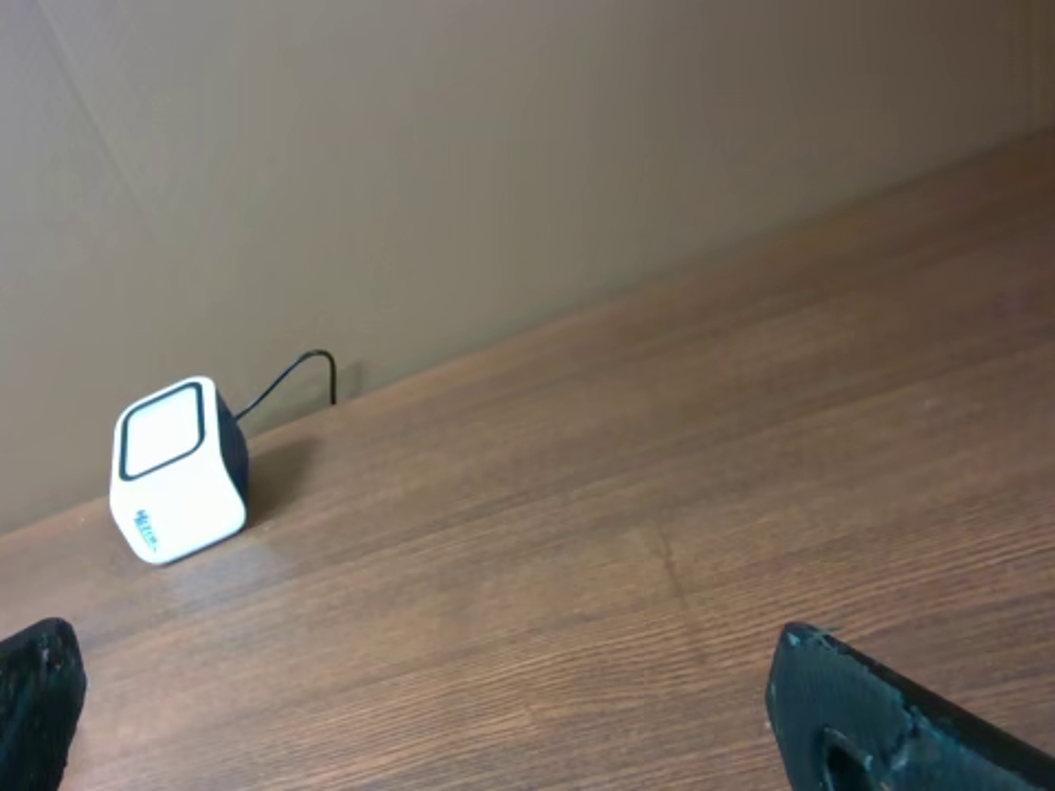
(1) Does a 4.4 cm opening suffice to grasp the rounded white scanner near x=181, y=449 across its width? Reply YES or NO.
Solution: NO
